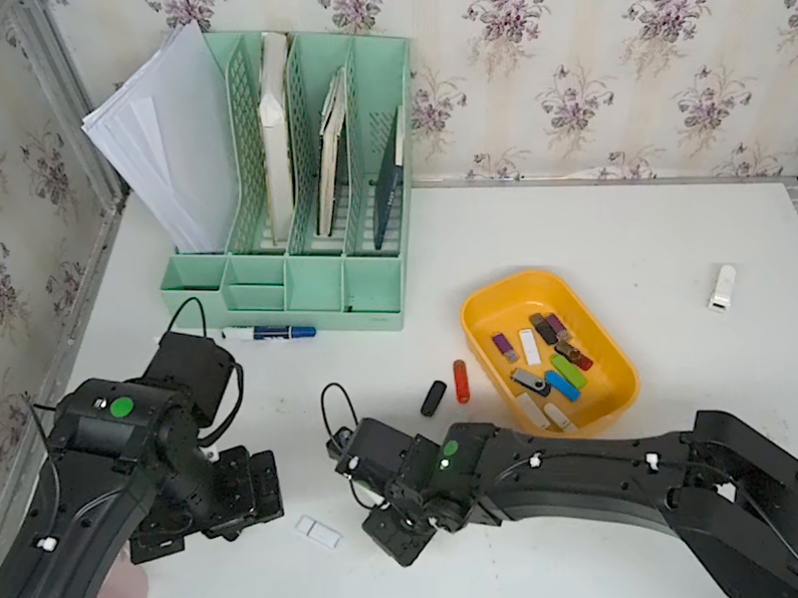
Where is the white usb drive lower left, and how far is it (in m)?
(323, 535), 0.860 m
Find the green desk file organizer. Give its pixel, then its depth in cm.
(318, 216), 112.6 cm
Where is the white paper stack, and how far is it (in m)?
(167, 129), 0.972 m
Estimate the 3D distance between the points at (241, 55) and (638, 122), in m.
0.631
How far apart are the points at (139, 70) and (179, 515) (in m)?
0.601
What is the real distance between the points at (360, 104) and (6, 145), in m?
0.489
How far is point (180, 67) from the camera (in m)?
0.991
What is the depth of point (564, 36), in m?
1.084
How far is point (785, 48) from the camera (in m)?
1.096
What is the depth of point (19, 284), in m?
1.001
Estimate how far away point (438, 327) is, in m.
1.051
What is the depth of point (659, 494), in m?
0.494
